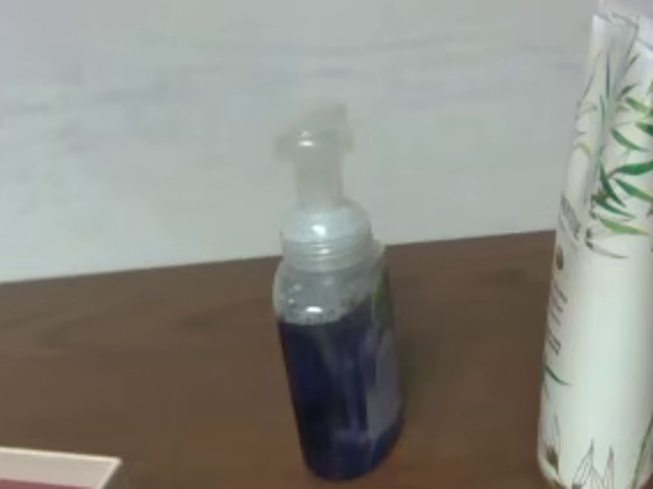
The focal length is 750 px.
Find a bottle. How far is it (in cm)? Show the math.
Location: (333, 296)
Edge pixels: (276, 304), (385, 284)
Size in the image = sqrt((385 - 276)**2 + (304 - 284)**2) = 111 px
Physical size ~ 5.1 cm
Depth = focal length * physical size / size in the image = 750 * 5.1 / 111 = 34.5 cm
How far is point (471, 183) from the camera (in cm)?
57.1
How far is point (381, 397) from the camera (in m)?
0.364
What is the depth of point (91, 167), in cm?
56.2
